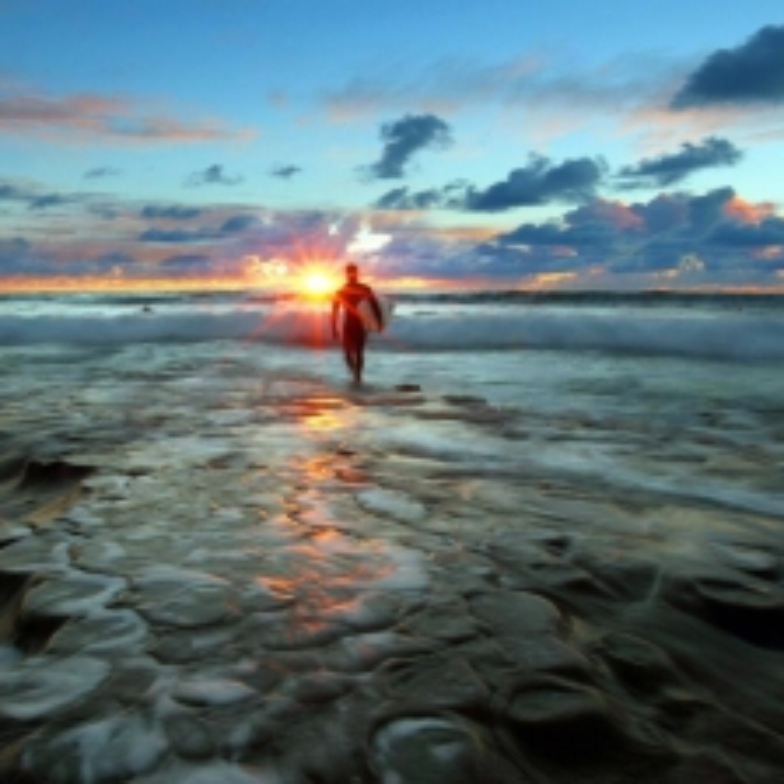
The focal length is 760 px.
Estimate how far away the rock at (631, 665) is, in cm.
252.7
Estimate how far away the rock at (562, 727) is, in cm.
213.5
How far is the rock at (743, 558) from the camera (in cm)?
358.6
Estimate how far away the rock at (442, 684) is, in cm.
232.4
